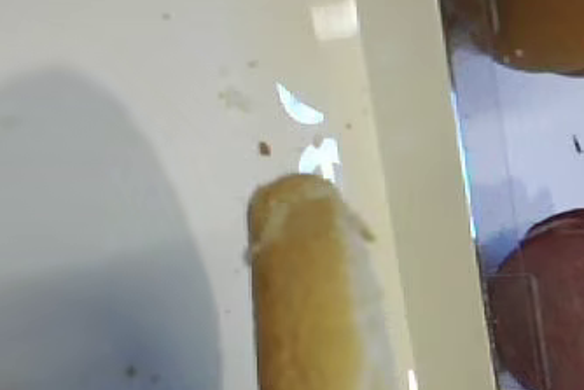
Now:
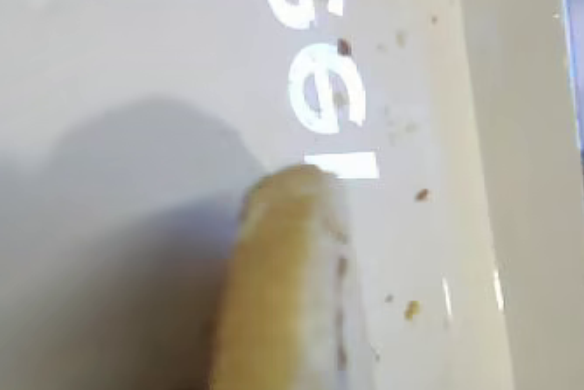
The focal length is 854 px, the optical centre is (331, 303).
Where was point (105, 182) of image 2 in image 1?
[51, 250]
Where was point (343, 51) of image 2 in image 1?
[264, 152]
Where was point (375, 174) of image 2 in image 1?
hidden
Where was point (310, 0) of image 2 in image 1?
[234, 112]
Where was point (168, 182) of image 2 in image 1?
[104, 251]
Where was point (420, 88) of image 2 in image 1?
[335, 181]
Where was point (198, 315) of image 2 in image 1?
[126, 359]
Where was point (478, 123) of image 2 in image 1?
[390, 211]
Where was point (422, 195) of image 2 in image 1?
hidden
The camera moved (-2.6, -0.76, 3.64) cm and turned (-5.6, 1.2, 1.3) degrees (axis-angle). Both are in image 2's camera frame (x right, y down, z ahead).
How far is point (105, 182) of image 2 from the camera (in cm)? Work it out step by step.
Same point in image 1: (51, 250)
Lens distortion: small
With the camera's turn undone = (51, 250) rotated by (5.6, -1.2, -1.3) degrees = (26, 171)
Disparity in x = 26 - 105 = -79 px
Pixels from centre = 26 - 331 = -305 px
Depth = (focal length · move right - pixels from centre · move ahead) / disparity = (854 · (-2.6) - (-305) · 3.64) / (-79) = (-2220.4 - (-1110.2)) / (-79) = -1110.2 / (-79) = 14.1 cm
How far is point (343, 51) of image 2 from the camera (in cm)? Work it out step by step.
Same point in image 1: (264, 152)
Lens distortion: small
With the camera's turn undone = (264, 152) rotated by (5.6, -1.2, -1.3) degrees = (240, 66)
Disparity in x = 240 - 343 = -103 px
Pixels from centre = 240 - 331 = -91 px
Depth = (focal length · move right - pixels from centre · move ahead) / disparity = (854 · (-2.6) - (-91) · 3.64) / (-103) = (-2220.4 - (-331.24)) / (-103) = -1889.16 / (-103) = 18.3 cm
